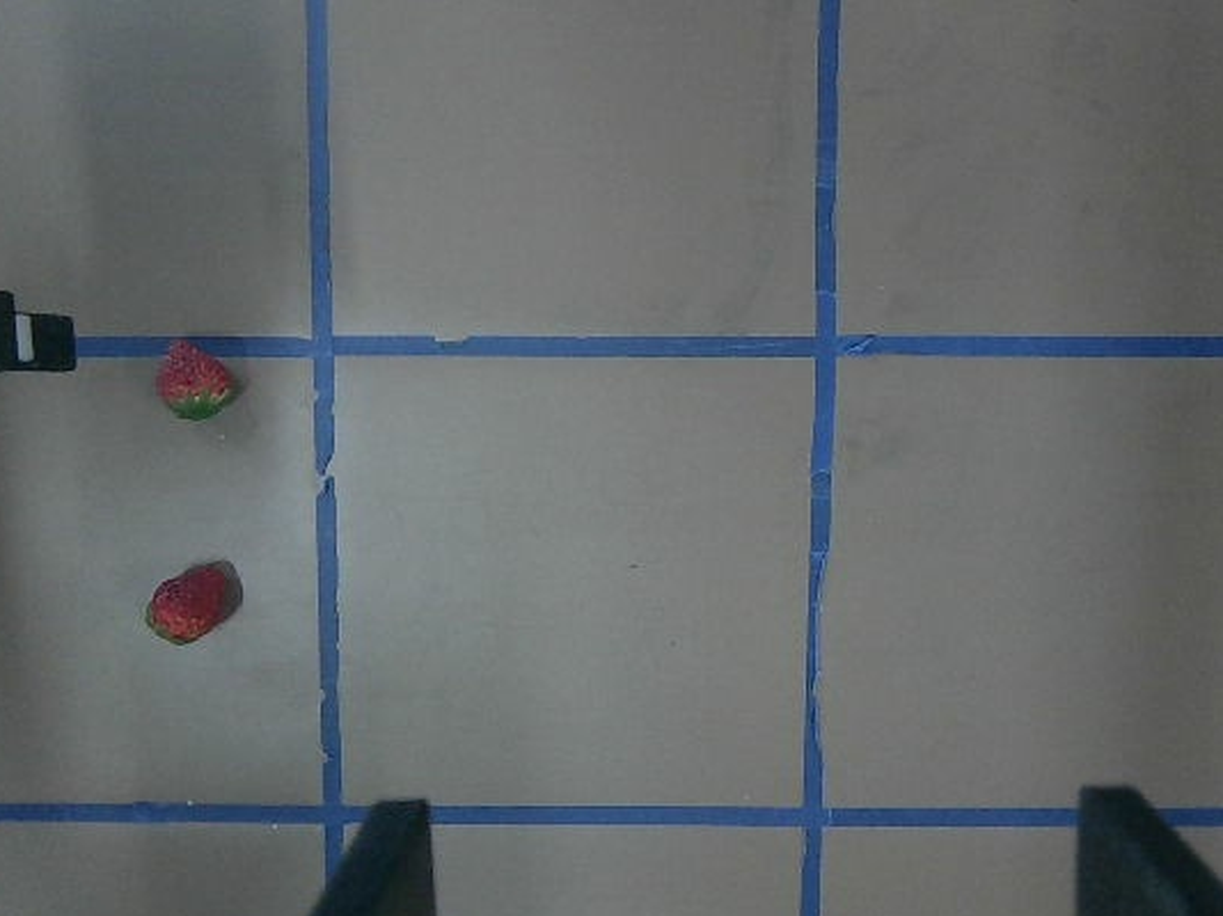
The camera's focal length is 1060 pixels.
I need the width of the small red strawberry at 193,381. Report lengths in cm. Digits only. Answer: 3.4
